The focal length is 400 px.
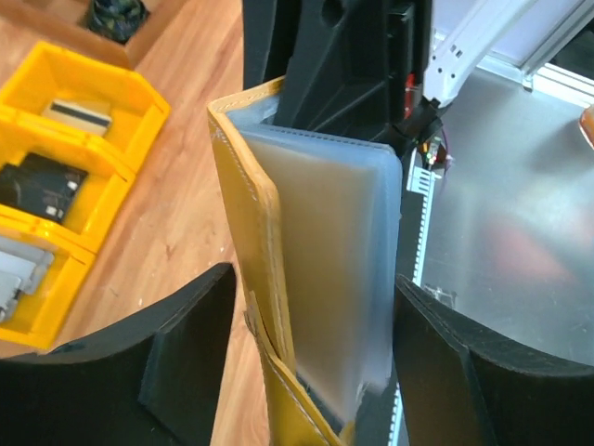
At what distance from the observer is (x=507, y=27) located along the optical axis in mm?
462

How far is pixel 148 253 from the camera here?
545 millimetres

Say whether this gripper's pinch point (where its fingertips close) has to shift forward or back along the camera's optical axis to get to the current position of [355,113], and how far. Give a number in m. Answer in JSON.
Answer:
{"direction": "forward", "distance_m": 0.024}

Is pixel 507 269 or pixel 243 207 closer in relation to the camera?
pixel 243 207

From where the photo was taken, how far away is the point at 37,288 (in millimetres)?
501

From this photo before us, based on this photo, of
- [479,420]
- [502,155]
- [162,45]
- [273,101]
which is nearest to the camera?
[479,420]

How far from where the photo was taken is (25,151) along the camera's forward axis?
1.816 ft

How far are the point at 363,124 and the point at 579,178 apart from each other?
29.71 inches

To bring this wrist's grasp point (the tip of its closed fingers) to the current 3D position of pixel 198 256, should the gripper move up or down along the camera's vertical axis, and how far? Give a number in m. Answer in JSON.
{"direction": "down", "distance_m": 0.027}

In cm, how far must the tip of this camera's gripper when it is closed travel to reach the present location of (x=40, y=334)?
43.1

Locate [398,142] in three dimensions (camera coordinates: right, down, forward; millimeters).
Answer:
(158, -125, 621)

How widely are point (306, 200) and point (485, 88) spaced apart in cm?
80.4

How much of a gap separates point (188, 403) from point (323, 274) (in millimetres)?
52

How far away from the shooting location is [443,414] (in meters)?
0.08

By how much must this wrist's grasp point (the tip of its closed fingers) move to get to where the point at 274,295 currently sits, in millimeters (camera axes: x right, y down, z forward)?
(-10, 2, -25)

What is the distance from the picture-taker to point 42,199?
528 mm

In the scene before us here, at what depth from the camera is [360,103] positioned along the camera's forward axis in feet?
0.56

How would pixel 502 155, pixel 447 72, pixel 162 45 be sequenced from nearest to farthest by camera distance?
pixel 447 72, pixel 162 45, pixel 502 155

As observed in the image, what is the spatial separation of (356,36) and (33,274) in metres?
0.51

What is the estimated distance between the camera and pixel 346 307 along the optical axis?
0.12m

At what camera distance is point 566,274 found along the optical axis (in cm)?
65.4

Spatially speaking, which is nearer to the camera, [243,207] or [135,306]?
[243,207]

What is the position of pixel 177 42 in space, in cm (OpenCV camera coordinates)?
(-20.2, -30.6, 68.4)

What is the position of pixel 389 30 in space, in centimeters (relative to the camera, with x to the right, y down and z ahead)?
(3.6, -7.4, 15.3)

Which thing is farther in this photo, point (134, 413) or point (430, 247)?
point (430, 247)

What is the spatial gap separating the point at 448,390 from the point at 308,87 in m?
0.10

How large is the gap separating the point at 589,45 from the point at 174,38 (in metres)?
2.49
